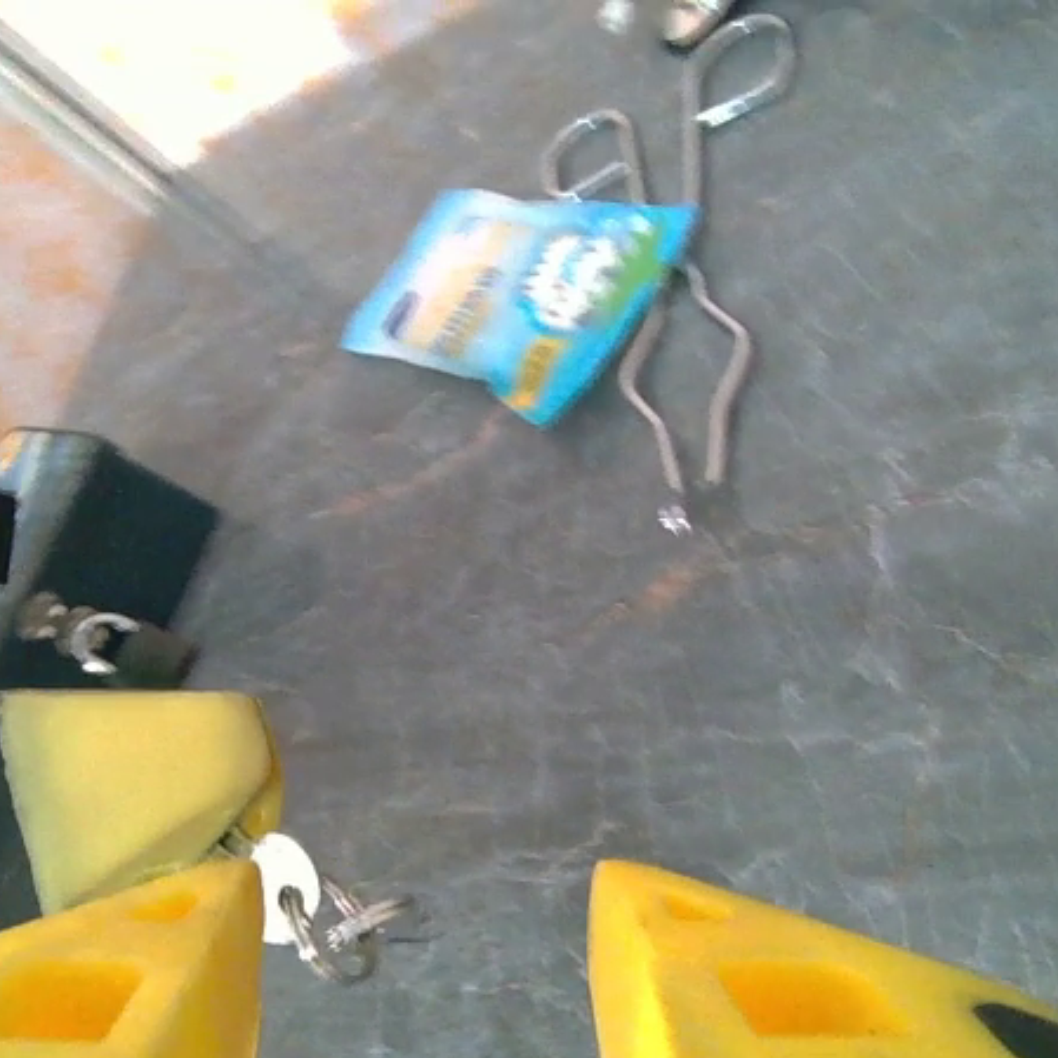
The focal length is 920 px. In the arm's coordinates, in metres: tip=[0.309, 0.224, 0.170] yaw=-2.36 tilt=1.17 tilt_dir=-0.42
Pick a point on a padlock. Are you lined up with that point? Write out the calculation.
Padlock: at (100, 637)
Spot straight below the gripper: (917, 1028)
Error right in the picture ≈ -0.296 m
Error up in the picture ≈ 0.180 m
Picture right, in the arm's axes = (cos(yaw), sin(yaw)) = (cos(-2.36), sin(-2.36)) = (-0.710, -0.704)
Picture up, in the arm's axes = (-sin(yaw), cos(yaw)) = (0.704, -0.710)
Move = error right × picture right + error up × picture up = -0.296 × (-0.710, -0.704) + 0.180 × (0.704, -0.710) = (0.337, 0.081) m
Goal = tip + move = (0.309, 0.224) + (0.337, 0.081) = (0.646, 0.305) m
Distance to move = √(0.337² + 0.081²) = 0.347 m
Lined up (within 0.02 m)? 0.347 ≥ 0.02, so no
